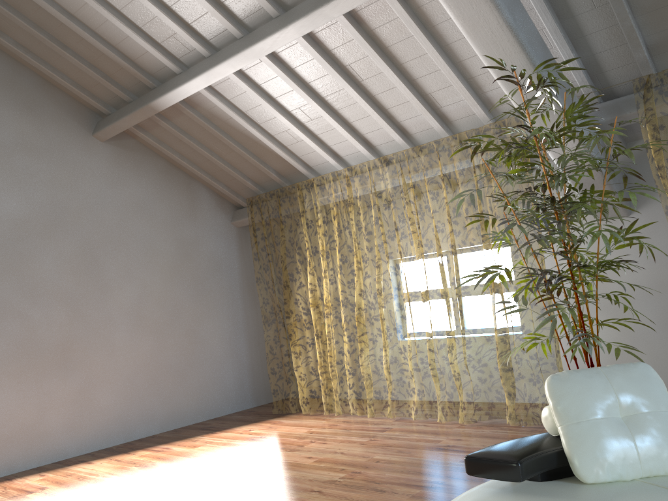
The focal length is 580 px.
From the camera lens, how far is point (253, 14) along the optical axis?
4.59 metres

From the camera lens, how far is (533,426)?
471 cm

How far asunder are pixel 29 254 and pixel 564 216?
15.6 ft

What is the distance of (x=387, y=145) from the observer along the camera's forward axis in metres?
5.80

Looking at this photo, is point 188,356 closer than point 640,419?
No

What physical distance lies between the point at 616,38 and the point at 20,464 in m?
6.03

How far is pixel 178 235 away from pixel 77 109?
5.67 feet

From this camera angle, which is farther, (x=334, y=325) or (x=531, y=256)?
(x=334, y=325)

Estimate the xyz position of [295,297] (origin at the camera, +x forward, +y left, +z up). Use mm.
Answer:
(17031, 1123, -1392)

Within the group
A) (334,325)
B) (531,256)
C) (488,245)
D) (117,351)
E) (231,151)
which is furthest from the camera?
(488,245)

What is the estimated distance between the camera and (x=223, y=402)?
697cm

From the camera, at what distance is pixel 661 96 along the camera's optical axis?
988cm

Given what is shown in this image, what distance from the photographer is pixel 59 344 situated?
561cm

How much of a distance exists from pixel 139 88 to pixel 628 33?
4.32 meters

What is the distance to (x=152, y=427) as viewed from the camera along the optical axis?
6217 mm

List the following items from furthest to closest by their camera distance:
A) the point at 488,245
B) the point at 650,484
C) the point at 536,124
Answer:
the point at 488,245
the point at 536,124
the point at 650,484

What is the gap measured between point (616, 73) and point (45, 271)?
5.33m

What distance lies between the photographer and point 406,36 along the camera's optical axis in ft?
14.8

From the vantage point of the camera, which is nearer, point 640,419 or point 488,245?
point 640,419

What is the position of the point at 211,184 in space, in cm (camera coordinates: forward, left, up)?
(720, 153, 82)

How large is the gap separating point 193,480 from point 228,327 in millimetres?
3030

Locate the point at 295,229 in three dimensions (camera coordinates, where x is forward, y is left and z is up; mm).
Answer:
(17218, 1136, 612)

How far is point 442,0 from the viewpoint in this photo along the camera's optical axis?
3.46 meters
